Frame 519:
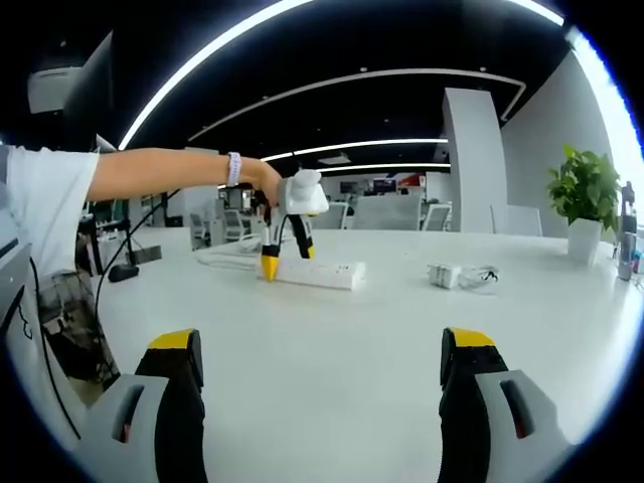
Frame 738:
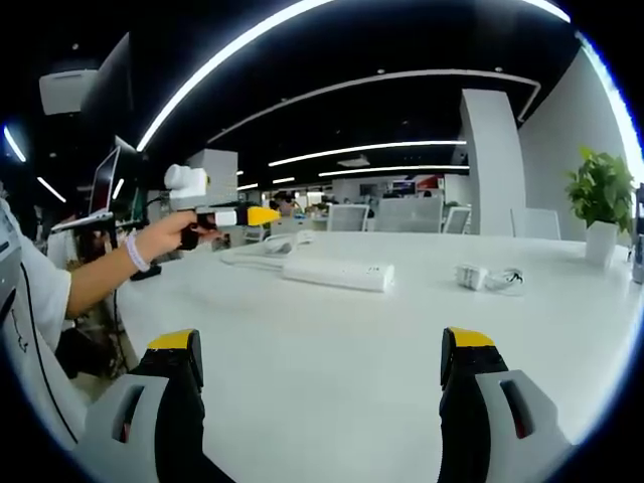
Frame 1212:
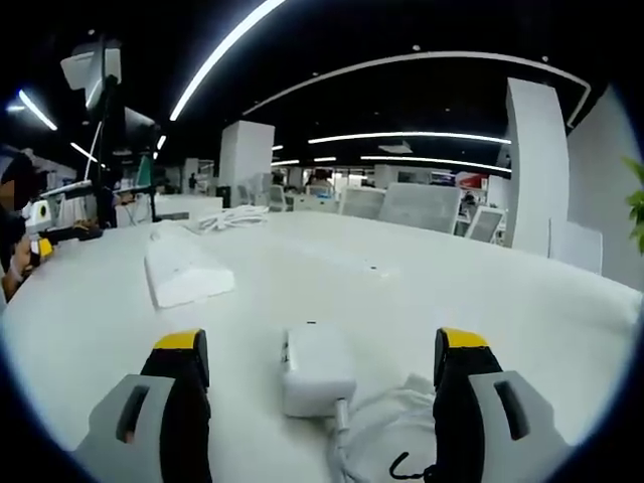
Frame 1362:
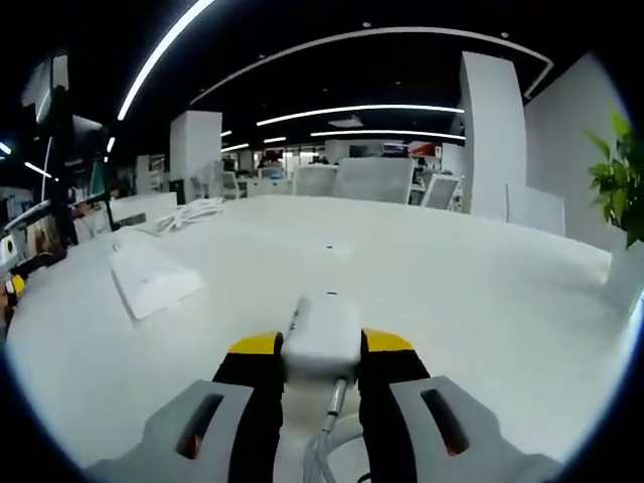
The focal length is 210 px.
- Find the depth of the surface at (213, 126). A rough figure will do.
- 391 cm.
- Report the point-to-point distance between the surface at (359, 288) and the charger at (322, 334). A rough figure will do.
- 15 cm.
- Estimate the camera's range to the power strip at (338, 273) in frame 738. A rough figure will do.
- 36 cm.
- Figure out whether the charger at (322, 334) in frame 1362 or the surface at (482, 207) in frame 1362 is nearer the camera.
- The charger at (322, 334) in frame 1362.
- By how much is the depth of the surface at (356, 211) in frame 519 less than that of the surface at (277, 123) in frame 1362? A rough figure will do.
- 311 cm.
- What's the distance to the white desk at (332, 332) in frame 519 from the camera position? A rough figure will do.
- 22 cm.
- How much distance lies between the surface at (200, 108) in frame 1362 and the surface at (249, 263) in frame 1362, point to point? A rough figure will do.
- 534 cm.
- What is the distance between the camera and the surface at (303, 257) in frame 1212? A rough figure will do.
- 38 cm.
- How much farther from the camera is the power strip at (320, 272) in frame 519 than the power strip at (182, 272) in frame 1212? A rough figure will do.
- 18 cm.
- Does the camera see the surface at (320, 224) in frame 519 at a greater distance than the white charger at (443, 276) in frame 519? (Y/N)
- Y.
